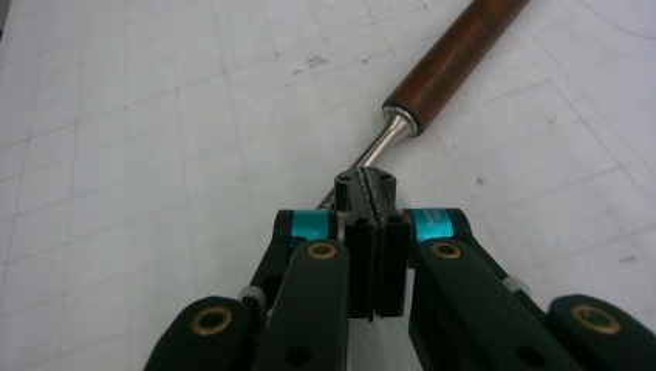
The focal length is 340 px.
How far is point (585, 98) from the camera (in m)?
0.116
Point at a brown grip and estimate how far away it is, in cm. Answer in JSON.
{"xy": [423, 95], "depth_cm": 11.4}
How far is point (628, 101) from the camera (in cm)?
11.3
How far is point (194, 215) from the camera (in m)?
0.120
